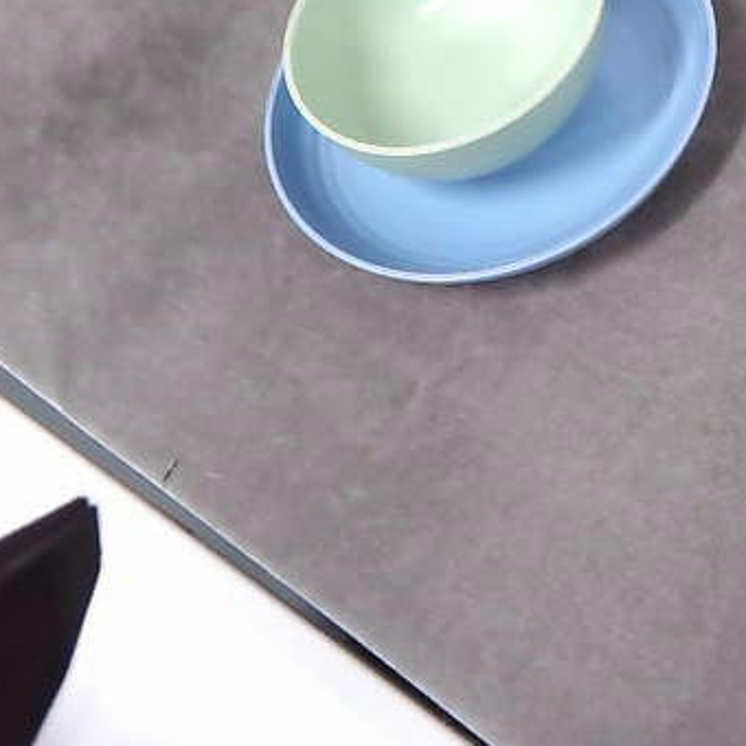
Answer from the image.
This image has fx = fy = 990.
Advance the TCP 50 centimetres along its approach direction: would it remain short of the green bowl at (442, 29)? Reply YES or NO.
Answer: NO
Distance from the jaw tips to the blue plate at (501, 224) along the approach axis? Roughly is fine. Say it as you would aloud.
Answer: twenty-eight centimetres
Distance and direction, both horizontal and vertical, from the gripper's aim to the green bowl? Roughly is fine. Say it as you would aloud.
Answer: left by one centimetre / up by two centimetres
